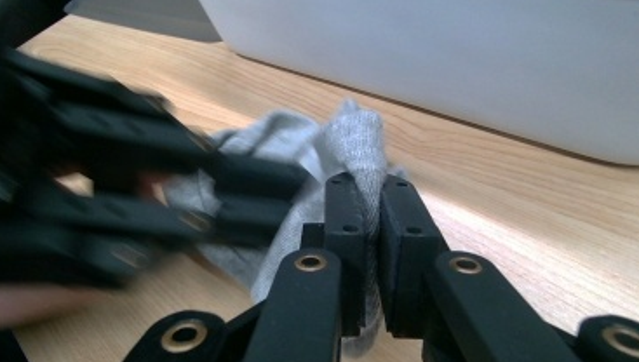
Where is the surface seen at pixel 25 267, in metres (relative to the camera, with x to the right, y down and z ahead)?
(-0.079, 0.023, 0.104)

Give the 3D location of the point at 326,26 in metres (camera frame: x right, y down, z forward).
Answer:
(0.004, -0.079, 0.197)

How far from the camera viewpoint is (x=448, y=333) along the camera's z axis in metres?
0.064

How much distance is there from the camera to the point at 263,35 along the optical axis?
0.243 metres

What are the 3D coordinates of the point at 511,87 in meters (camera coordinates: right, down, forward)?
(0.079, -0.038, 0.153)

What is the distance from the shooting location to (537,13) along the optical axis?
0.402 ft

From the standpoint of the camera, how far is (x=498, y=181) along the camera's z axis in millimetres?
165

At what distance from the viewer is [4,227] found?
105 millimetres

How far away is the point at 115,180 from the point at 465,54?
0.482ft

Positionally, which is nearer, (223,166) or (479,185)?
(223,166)

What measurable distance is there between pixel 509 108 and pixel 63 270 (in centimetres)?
17.4

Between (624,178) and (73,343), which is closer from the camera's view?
(624,178)

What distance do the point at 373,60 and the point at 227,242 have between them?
0.392 ft

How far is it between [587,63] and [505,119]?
0.147ft

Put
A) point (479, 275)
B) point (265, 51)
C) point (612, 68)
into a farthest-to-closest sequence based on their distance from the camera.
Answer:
point (265, 51) > point (612, 68) > point (479, 275)

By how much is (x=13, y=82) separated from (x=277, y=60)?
155 millimetres

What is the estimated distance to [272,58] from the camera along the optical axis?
258mm

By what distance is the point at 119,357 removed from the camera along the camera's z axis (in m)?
0.165

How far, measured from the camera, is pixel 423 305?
2.93 inches

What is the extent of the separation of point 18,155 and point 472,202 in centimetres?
16.5

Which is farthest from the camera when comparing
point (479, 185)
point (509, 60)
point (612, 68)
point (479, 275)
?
point (479, 185)

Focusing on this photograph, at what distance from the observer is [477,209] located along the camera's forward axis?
0.524 ft

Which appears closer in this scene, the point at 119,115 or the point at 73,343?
the point at 119,115
